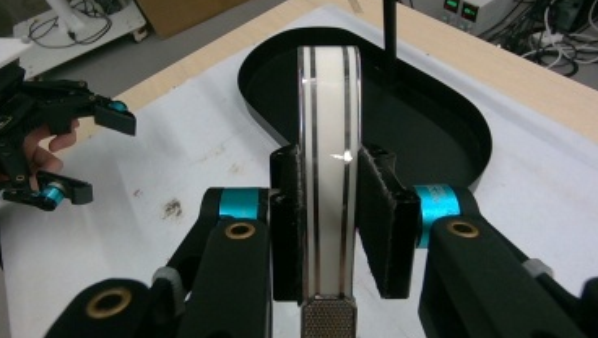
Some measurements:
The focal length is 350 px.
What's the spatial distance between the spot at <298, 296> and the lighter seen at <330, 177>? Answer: around 0.03m
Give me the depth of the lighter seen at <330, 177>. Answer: around 0.10m
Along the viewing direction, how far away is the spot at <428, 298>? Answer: around 0.07m
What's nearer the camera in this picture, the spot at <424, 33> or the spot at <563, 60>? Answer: the spot at <424, 33>
